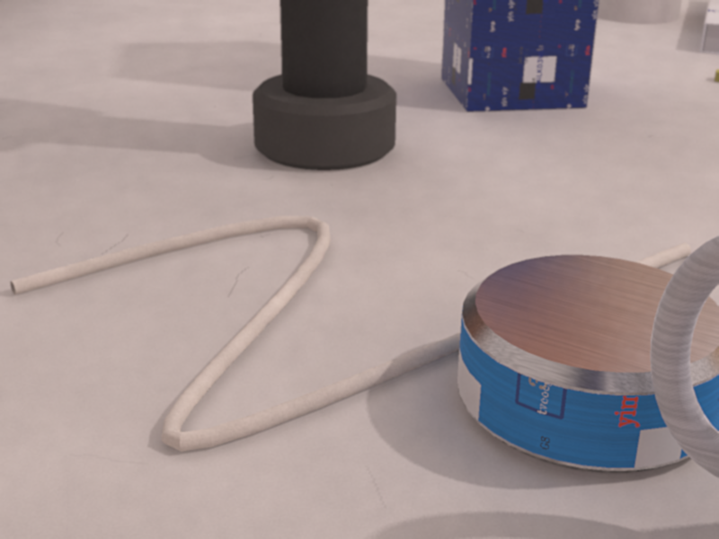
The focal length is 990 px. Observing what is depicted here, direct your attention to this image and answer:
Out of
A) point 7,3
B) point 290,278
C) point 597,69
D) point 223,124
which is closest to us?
point 290,278

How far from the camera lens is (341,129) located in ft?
1.656

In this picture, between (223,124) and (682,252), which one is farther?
(223,124)

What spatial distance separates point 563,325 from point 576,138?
0.947 ft

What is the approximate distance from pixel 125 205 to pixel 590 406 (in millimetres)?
272

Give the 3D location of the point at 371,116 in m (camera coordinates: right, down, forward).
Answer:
(0.006, -0.079, 0.510)

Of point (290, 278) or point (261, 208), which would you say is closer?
point (290, 278)

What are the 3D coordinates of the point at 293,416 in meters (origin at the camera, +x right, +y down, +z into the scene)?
(-0.021, 0.047, 0.314)

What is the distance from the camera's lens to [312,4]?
0.492 meters

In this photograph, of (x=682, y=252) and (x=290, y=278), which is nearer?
(x=290, y=278)

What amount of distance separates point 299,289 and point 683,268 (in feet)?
0.610

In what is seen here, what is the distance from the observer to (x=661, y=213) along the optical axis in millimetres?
470

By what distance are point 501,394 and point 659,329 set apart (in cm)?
6.0

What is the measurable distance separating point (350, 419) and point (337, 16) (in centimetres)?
25.1

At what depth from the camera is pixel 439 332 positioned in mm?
367

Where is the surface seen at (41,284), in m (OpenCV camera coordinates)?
(-0.126, 0.006, 0.394)

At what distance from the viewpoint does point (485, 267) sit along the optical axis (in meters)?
0.416

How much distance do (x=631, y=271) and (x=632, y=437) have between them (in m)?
0.072

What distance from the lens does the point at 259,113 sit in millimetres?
520

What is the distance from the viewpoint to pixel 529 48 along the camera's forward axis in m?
0.597

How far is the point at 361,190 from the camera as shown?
49.3cm

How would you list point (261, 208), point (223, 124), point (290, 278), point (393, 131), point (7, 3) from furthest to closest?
point (7, 3)
point (223, 124)
point (393, 131)
point (261, 208)
point (290, 278)

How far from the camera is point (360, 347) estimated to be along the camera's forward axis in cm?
35.7
